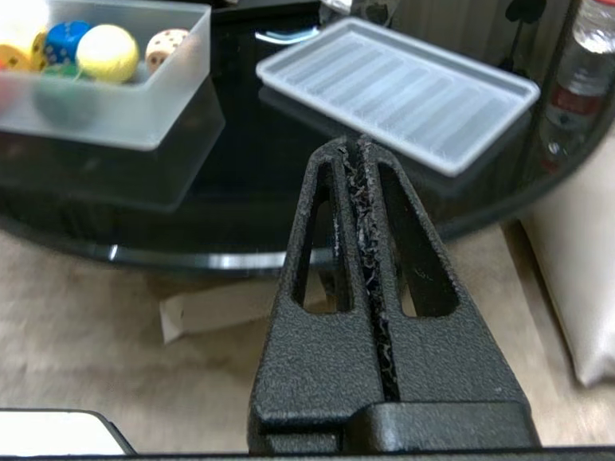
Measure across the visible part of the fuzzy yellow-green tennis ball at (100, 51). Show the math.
True size ≈ 6.2 cm
Endpoints: (78, 46), (138, 60)
Size in pixels = √((138 − 78)² + (60 − 46)²) = 62 px
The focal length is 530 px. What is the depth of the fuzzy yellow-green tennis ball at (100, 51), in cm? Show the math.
Depth = focal length × true size ÷ size in pixels = 530 × 6.2 ÷ 62 = 53.0 cm
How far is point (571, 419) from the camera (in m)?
0.71
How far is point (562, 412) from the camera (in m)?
0.71
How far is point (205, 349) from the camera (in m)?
0.79
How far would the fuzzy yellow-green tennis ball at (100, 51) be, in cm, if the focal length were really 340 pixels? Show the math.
Depth = focal length × true size ÷ size in pixels = 340 × 6.2 ÷ 62 = 34.0 cm
